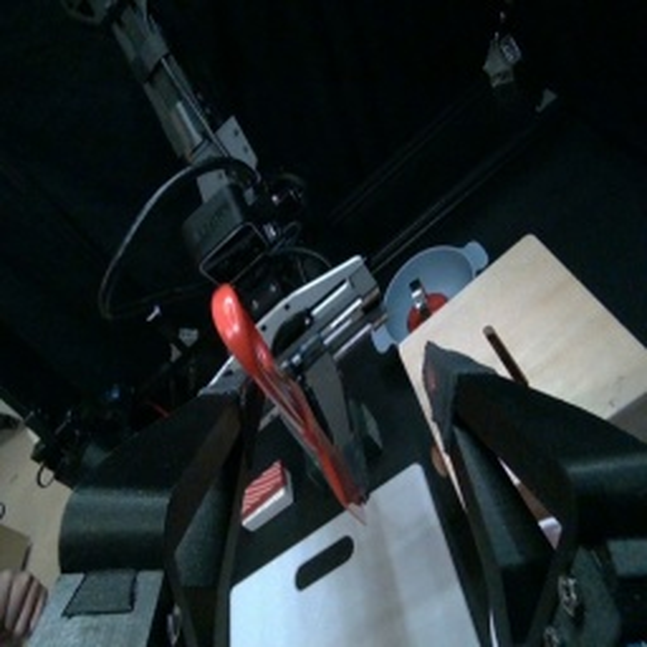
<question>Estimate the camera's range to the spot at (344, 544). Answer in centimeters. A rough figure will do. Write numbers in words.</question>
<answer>Forty-six centimetres.</answer>
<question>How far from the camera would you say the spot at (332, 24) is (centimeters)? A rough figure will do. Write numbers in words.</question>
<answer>Sixty-three centimetres.</answer>
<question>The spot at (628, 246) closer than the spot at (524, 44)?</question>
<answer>Yes.</answer>
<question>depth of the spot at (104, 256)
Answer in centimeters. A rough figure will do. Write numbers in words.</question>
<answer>Seventy-four centimetres.</answer>
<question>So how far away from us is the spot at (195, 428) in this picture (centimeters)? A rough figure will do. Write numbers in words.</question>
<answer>Ten centimetres.</answer>
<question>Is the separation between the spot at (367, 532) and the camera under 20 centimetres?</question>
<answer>No.</answer>
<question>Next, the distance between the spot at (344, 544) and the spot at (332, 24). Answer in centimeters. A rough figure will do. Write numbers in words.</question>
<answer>Fifty-eight centimetres.</answer>
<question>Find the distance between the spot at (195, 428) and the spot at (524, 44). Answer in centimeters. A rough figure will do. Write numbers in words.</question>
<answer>Seventy centimetres.</answer>
